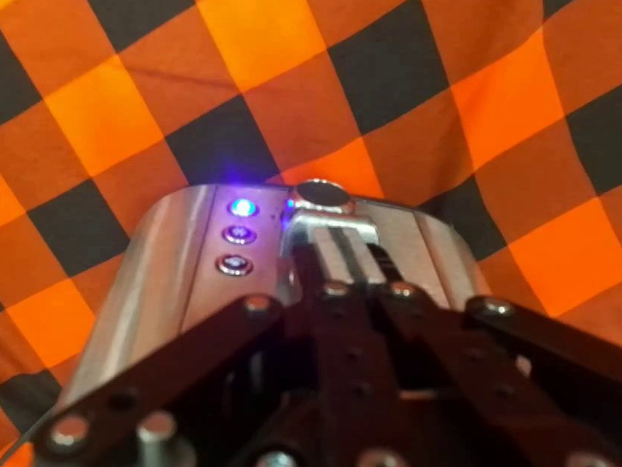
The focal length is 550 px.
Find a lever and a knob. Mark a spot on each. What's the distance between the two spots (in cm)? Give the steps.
Lever: pixel (337, 220), depth ≈ 17.5 cm
Knob: pixel (322, 194), depth ≈ 19.4 cm
Gap across the image ≈ 0.9 cm
Depth gap = 19.4 - 17.5 = 1.9 cm
Straight-line distance = √(gap across the image² + depth gap²) = √(0.9² + 1.9²) = 2.1 cm
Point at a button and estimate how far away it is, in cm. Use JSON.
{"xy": [242, 207], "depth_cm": 22.0}
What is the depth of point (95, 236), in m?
0.273
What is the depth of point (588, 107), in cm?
22.5
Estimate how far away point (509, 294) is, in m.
0.260
